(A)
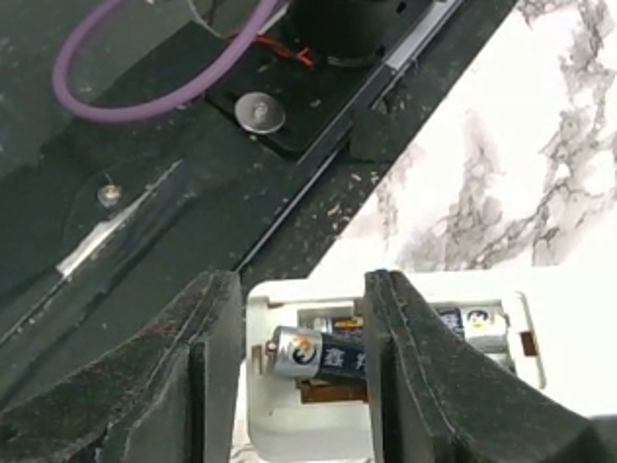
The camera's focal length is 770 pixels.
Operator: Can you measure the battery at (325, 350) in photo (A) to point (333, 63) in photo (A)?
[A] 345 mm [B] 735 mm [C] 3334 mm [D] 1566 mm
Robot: A
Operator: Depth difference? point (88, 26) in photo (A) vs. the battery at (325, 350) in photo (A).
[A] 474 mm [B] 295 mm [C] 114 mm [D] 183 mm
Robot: B
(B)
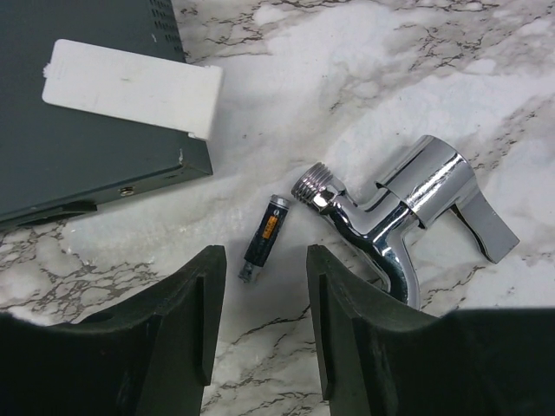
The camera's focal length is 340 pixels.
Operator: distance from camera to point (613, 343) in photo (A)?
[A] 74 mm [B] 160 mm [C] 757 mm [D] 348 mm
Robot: B
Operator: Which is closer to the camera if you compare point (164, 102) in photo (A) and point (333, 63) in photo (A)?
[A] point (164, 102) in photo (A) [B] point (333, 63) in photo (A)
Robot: A
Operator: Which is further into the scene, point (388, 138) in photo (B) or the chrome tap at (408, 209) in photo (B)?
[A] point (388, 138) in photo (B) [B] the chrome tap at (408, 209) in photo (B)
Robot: A
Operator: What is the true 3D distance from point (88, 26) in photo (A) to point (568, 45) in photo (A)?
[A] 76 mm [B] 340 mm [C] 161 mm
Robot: B
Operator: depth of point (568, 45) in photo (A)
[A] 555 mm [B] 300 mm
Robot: A
